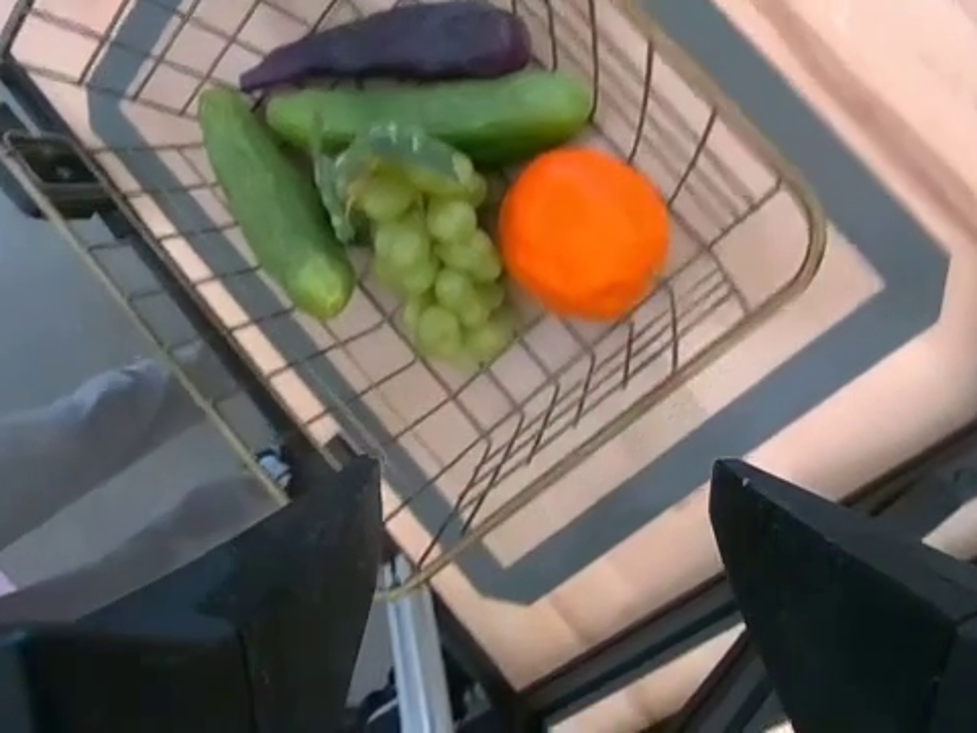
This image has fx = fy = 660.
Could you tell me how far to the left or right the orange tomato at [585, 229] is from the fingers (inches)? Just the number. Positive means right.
1.0
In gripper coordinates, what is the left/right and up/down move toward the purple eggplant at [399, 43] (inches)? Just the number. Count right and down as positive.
[-2.2, -3.6]
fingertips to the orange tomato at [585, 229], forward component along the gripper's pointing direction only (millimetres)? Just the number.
175
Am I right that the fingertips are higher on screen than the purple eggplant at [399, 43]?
no
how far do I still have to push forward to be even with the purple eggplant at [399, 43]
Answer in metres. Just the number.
0.247
